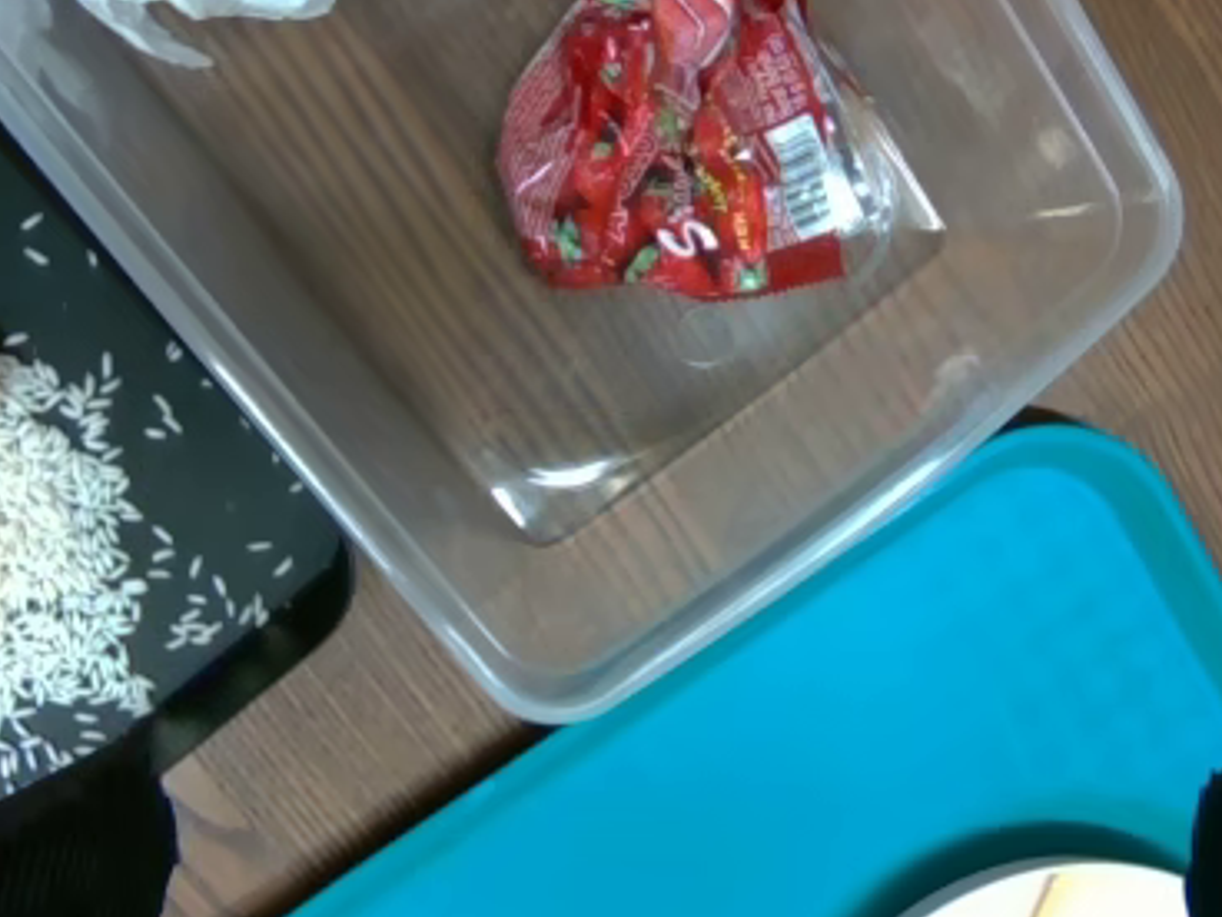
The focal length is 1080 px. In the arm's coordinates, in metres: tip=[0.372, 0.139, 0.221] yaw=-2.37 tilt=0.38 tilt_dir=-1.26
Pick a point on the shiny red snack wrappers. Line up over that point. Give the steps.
Shiny red snack wrappers: pixel (675, 131)
Spot straight below the gripper: (544, 451)
Gap right in the image ≈ 0.033 m
Gap up in the image ≈ 0.089 m
Image right, in the arm's axes = (cos(yaw), sin(yaw)) = (cos(-2.37), sin(-2.37)) = (-0.717, -0.697)
Image up, in the arm's axes = (-sin(yaw), cos(yaw)) = (0.697, -0.717)
Move = gap right * image right + gap up * image up = 0.033 * (-0.717, -0.697) + 0.089 * (0.697, -0.717) = (0.038, -0.087) m
New position = tip + move = (0.372, 0.139) + (0.038, -0.087) = (0.410, 0.052) m
Distance to move = sqrt(0.038^2 + (-0.087)^2) = 0.095 m
Lined up before moving (within 0.02 m)? 0.095 >= 0.02, so no
